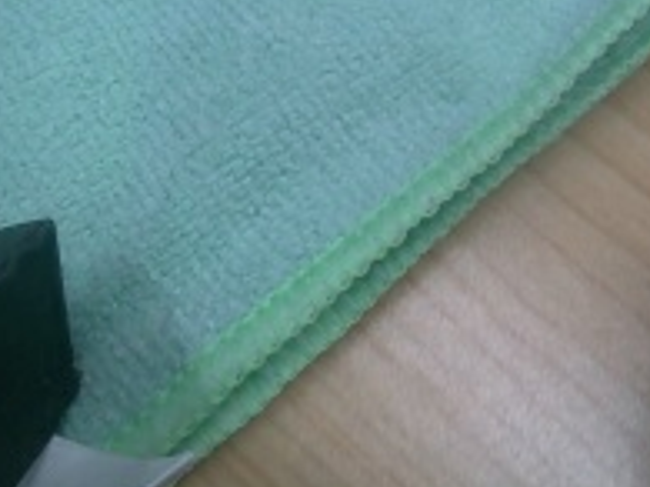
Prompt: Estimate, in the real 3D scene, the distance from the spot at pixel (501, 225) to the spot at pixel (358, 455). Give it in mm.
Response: 39mm.

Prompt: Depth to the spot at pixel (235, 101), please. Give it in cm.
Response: 9.9cm.

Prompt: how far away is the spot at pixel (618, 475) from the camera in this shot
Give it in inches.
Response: 3.6in.

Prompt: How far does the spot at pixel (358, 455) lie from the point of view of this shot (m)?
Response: 0.095m.

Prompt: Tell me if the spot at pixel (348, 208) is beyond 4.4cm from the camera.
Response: Yep.

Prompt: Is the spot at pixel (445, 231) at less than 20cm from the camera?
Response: Yep.

